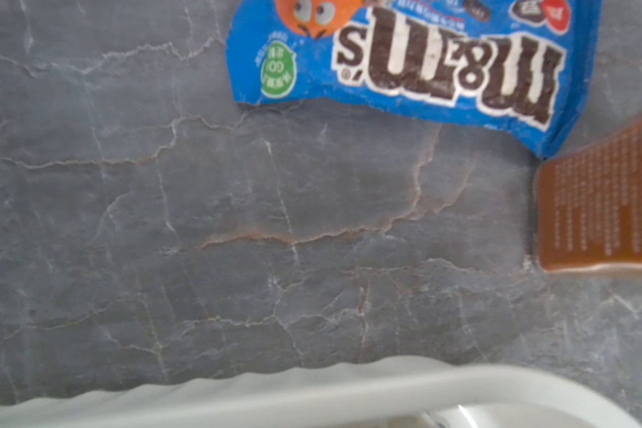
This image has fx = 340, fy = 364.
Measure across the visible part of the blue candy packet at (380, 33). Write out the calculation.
Real size ≈ 12.9 cm
Opposite edges: (235, 13), (593, 64)
Size in pixels = √((593 - 235)² + (64 - 13)²) = 362 px
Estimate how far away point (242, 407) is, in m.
0.057
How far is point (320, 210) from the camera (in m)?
0.126
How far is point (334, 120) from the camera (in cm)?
12.8
